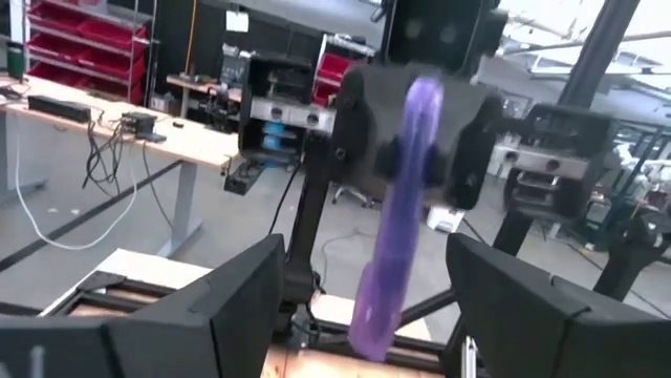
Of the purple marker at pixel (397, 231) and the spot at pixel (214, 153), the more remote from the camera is the spot at pixel (214, 153).
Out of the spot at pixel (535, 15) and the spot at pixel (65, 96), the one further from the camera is the spot at pixel (535, 15).
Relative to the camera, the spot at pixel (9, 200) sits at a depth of 2.33 m.
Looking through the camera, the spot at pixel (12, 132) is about 2.27 m away.
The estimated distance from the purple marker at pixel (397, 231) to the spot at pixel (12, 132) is 3.14 m.
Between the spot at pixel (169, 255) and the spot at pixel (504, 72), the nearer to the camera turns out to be the spot at pixel (169, 255).
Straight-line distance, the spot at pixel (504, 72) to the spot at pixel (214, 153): 4.32 m.
